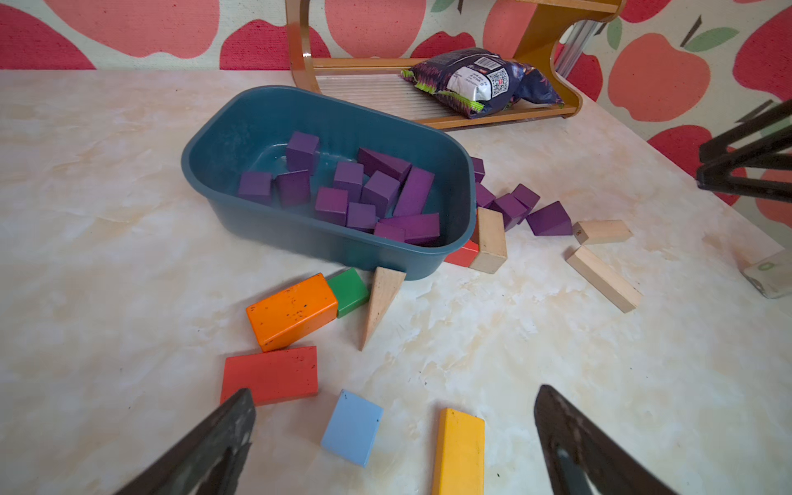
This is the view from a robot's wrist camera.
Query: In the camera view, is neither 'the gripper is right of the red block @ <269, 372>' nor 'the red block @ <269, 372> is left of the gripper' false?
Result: yes
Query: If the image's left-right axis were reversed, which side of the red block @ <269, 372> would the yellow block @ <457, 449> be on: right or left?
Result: left
